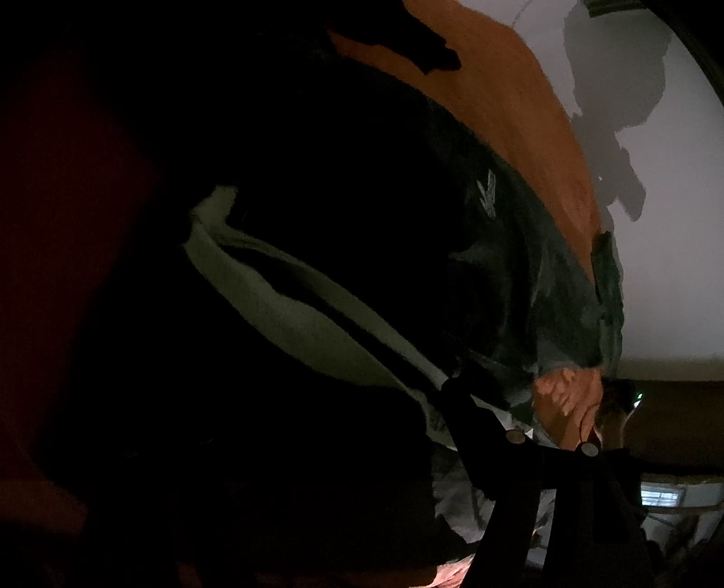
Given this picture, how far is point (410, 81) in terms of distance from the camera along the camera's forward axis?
0.785ft
